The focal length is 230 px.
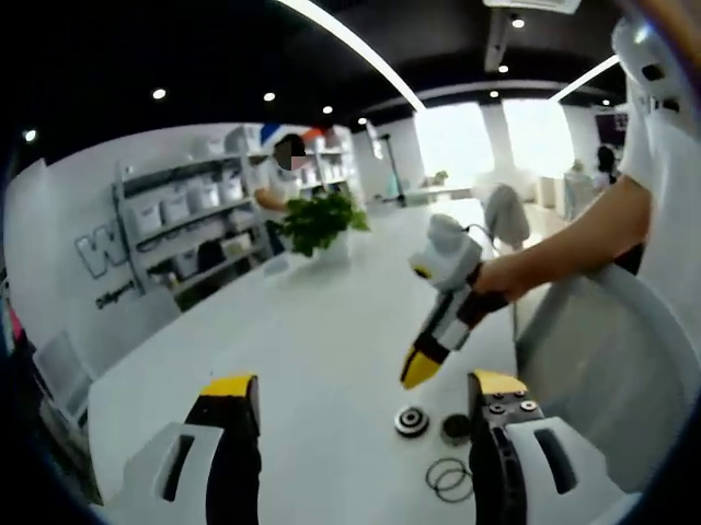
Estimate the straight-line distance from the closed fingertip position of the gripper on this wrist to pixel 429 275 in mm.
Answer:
170

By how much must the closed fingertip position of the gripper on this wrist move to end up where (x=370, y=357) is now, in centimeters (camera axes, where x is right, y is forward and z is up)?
(2.0, 28.2, -10.1)

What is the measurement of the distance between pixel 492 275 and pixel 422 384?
193 mm

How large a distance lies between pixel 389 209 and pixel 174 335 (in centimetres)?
183.4

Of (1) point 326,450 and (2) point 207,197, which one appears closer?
(1) point 326,450

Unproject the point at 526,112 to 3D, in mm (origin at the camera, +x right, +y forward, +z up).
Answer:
(3468, 3008, 3225)

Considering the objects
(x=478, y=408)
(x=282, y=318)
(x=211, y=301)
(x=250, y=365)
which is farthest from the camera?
(x=211, y=301)

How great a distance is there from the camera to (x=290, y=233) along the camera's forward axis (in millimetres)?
875

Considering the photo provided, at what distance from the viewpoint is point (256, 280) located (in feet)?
3.303

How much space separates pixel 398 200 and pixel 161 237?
2.459 m

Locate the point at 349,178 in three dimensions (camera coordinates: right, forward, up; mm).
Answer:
(-160, 4433, 1801)

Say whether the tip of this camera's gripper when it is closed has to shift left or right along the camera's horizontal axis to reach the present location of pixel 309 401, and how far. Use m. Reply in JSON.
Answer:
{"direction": "left", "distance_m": 0.081}

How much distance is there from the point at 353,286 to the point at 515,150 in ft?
16.320

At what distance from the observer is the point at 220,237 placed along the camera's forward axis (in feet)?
8.085

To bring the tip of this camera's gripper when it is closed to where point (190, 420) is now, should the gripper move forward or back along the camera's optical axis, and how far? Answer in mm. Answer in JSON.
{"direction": "back", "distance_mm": 61}

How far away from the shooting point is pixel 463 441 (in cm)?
19.7

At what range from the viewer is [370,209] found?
212.5 centimetres

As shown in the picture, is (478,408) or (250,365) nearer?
(478,408)

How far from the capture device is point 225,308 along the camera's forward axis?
2.552 feet

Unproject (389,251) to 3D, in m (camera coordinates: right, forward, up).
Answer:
(0.127, 0.936, 0.071)

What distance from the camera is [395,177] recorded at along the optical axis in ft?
7.022

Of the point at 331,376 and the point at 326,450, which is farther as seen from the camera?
the point at 331,376

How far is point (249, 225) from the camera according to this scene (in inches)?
106.58

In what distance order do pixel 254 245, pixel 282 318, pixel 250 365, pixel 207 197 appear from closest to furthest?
pixel 250 365
pixel 282 318
pixel 207 197
pixel 254 245

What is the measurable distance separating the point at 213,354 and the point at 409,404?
0.502 m

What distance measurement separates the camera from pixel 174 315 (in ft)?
3.003

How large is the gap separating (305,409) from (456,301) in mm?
274
